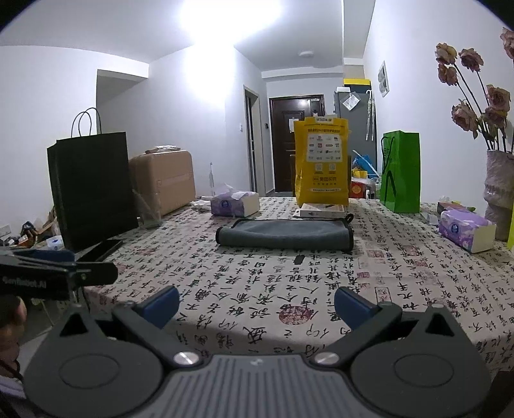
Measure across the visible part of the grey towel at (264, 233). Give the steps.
Actual span: about 28.8 cm
Endpoints: (216, 233), (352, 233)
Span in pixels = 352 - 216 = 136 px
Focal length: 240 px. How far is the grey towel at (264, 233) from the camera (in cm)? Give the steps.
Depth = focal length * actual span / span in pixels = 240 * 28.8 / 136 = 50.8 cm
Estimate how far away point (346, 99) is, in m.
2.78
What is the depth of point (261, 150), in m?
4.51
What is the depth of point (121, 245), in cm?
57.6
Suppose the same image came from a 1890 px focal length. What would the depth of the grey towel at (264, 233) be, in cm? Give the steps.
Depth = focal length * actual span / span in pixels = 1890 * 28.8 / 136 = 400.2 cm
